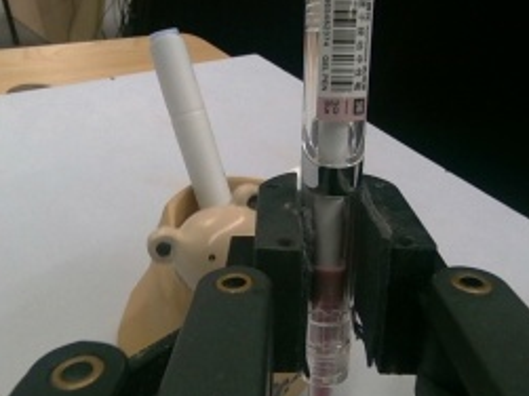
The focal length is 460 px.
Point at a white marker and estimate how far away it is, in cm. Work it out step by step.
Location: (175, 72)
Edges: (174, 123), (206, 113)
Size in pixels = √((206 - 174)² + (123 - 113)²) = 34 px
Actual size ≈ 1.2 cm
Distance from the camera = focal length × actual size / size in pixels = 460 × 1.2 / 34 = 16.2 cm
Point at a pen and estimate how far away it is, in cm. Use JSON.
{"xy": [340, 116], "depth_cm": 8.6}
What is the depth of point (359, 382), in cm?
22.4
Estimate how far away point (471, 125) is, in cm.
84.3
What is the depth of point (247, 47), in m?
1.219
